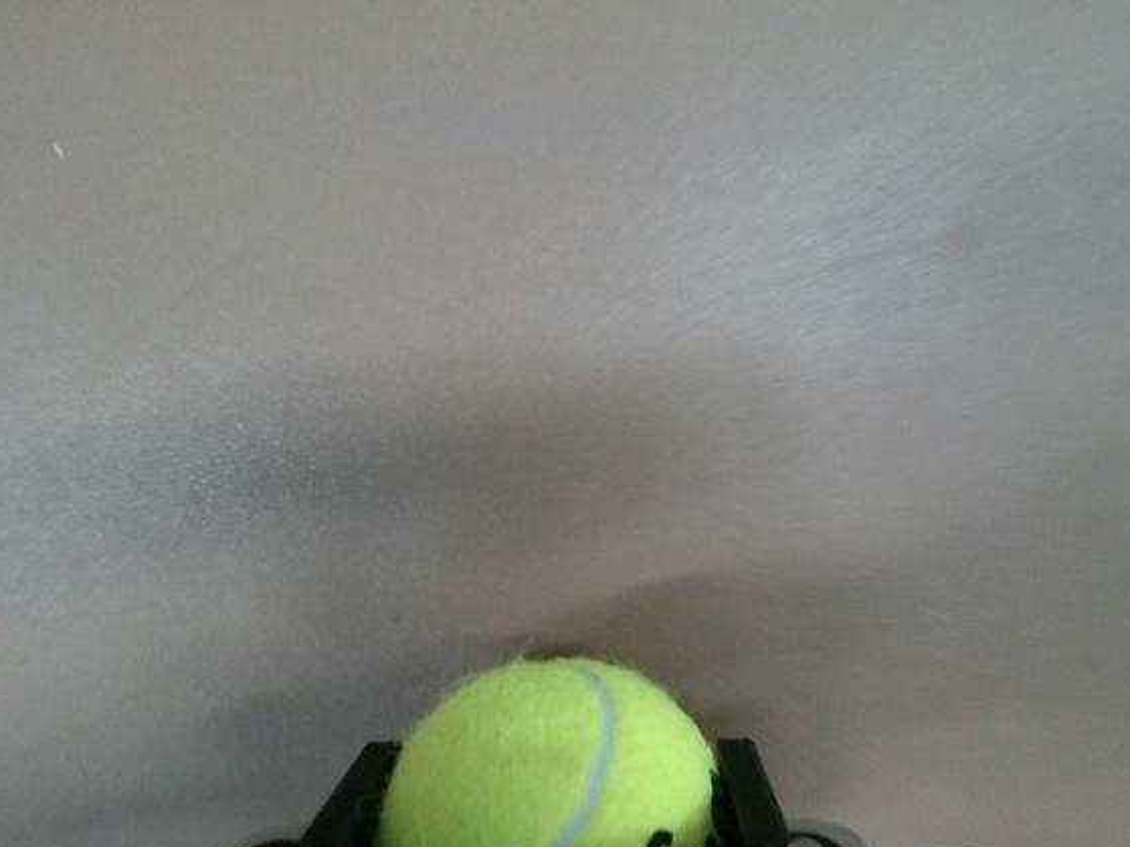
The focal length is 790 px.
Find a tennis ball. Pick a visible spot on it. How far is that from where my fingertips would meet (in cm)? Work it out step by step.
Where the fingertips would meet: at (559, 773), depth: about 16.4 cm
Tennis ball: at (554, 833), depth: about 11.5 cm
Forward = object depth - fingertip depth = 11.5 - 16.4 = -4.9 cm
Right of the fingertips: about 0.2 cm
Down from the fingertips: about -0.9 cm
Straight-line distance = sqrt(forward^2 + right^2 + down^2) = sqrt((-4.9)^2 + 0.2^2 + (-0.9)^2) = 5.0 cm
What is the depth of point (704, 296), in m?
0.169
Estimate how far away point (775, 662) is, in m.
0.181
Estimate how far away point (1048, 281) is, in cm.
16.7
